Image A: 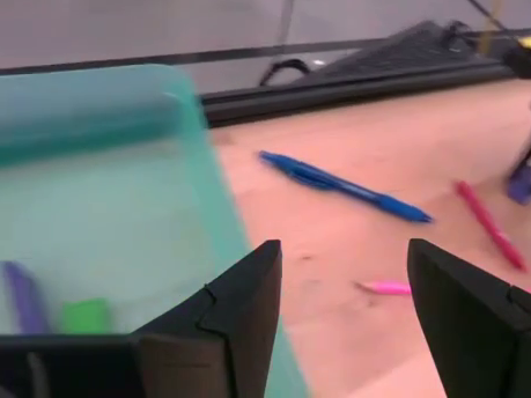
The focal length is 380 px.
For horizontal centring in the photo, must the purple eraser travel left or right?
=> right
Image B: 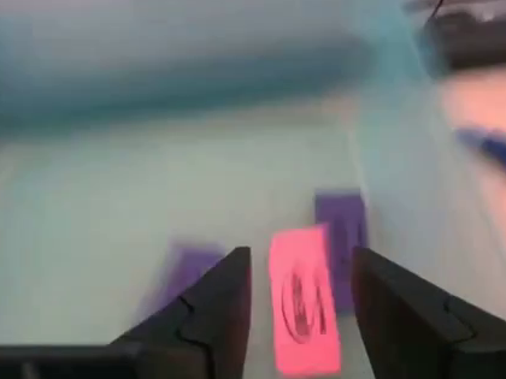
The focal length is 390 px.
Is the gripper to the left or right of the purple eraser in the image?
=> left
